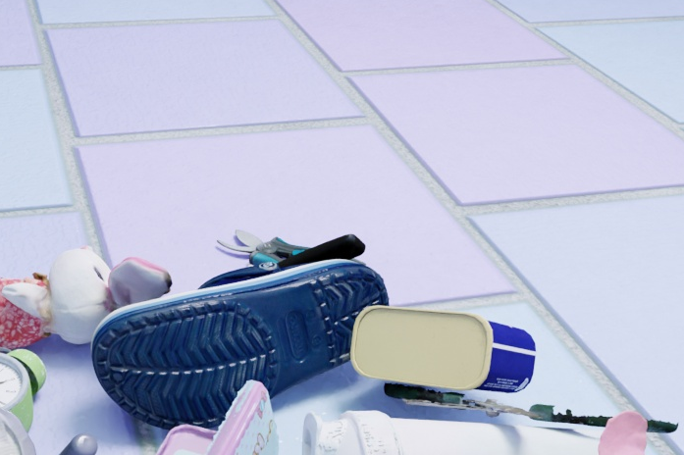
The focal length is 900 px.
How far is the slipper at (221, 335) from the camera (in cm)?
72.8
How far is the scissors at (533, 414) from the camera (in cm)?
66.4
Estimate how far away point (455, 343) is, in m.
0.675
